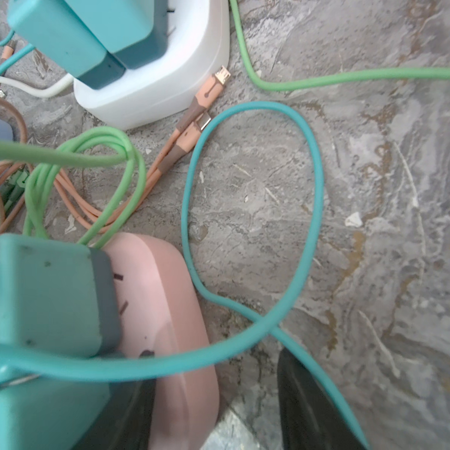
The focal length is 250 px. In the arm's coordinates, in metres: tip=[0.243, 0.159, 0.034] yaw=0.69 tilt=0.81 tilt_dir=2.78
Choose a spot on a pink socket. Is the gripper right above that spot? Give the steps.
Pink socket: pixel (165, 296)
Spot straight below the gripper: (208, 363)
Error right in the image ≈ -0.016 m
Error up in the image ≈ 0.022 m
Image right, in the arm's axes = (cos(yaw), sin(yaw)) = (cos(0.69), sin(0.69)) = (0.771, 0.637)
Image up, in the arm's axes = (-sin(yaw), cos(yaw)) = (-0.637, 0.771)
Move = error right × image right + error up × image up = -0.016 × (0.771, 0.637) + 0.022 × (-0.637, 0.771) = (-0.026, 0.007) m
New position = tip + move = (0.243, 0.159) + (-0.026, 0.007) = (0.217, 0.166) m
Length of the move = √((-0.026)² + 0.007²) = 0.027 m
Lined up (within 0.02 m)? 0.027 ≥ 0.02, so no
